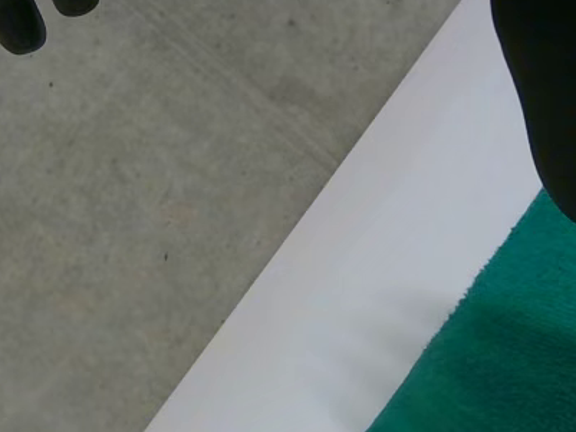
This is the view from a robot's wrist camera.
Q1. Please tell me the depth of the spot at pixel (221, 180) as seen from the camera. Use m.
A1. 0.649

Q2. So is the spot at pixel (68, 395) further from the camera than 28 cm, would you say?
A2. yes

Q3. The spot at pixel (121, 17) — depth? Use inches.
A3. 23.7

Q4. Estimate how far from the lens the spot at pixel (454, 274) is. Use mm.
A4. 351

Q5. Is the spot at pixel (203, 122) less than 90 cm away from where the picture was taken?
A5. yes

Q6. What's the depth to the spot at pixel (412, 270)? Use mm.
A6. 391

